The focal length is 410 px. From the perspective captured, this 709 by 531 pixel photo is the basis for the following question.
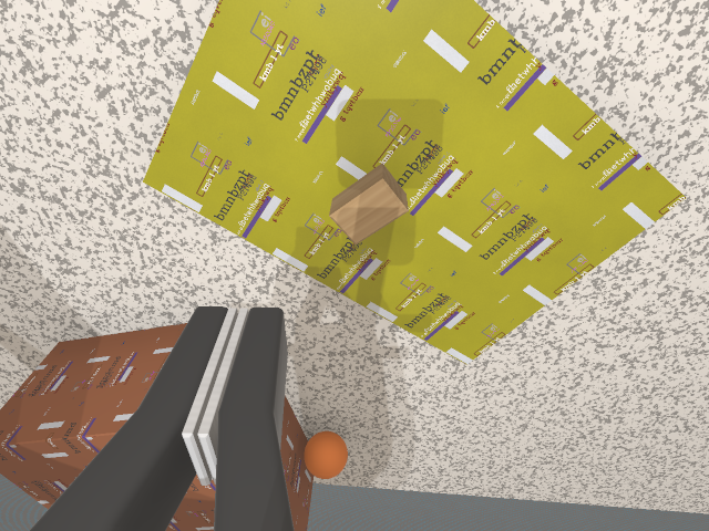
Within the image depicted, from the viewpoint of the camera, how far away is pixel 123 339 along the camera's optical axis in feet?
1.040

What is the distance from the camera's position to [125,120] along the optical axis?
0.750 feet

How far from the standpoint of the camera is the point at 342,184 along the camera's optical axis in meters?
0.226

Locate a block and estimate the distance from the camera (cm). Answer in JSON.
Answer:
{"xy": [369, 205], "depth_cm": 20.7}

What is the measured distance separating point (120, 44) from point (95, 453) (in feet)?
0.772

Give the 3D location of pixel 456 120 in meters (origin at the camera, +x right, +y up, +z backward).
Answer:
(0.051, 0.072, -0.204)

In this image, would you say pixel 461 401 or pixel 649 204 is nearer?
pixel 649 204

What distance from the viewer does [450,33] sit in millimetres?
183

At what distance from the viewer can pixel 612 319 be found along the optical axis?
0.295 m

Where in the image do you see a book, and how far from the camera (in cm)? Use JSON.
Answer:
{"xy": [441, 132], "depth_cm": 20.8}

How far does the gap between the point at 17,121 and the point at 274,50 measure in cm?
15.9

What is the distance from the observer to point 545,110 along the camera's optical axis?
199 millimetres

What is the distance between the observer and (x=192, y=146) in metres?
0.218

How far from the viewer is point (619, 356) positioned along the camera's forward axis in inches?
12.47

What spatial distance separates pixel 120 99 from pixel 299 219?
11.5 centimetres

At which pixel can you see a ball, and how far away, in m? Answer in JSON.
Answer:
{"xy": [326, 455], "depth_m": 0.359}

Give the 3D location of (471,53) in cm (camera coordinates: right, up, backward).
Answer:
(5.3, 9.6, -18.7)

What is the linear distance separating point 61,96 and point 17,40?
0.029 meters

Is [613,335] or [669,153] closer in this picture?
[669,153]
